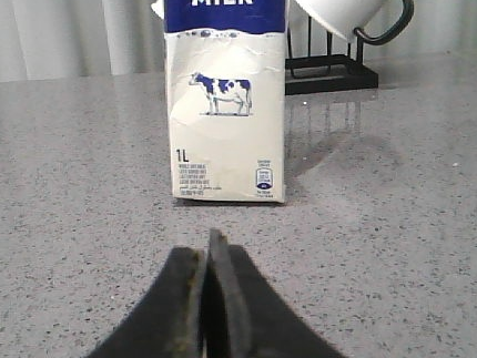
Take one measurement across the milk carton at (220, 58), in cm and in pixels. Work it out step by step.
Actual size ≈ 7.1 cm
Edge pixels: (165, 58), (284, 58)
Size in pixels = 284 − 165 = 119 px
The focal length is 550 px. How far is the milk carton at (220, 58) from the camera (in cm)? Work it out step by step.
Depth = focal length × actual size ÷ size in pixels = 550 × 7.1 ÷ 119 = 32.8 cm
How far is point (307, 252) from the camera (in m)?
0.302
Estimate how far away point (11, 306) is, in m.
0.275
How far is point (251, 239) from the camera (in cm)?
31.8
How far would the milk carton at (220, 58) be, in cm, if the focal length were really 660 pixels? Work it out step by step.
Depth = focal length × actual size ÷ size in pixels = 660 × 7.1 ÷ 119 = 39.4 cm
